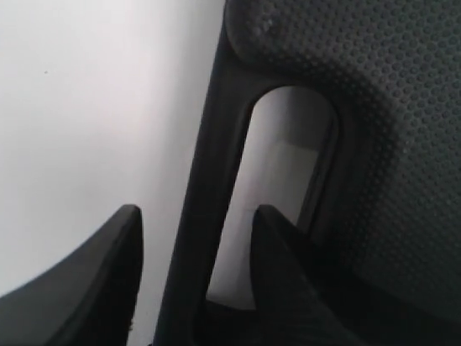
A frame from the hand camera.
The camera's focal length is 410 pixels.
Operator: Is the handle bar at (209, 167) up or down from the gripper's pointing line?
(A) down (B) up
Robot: B
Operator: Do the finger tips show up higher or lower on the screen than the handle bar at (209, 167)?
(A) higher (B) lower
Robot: B
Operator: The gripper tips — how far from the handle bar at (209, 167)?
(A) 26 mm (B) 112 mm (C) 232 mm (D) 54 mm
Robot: A
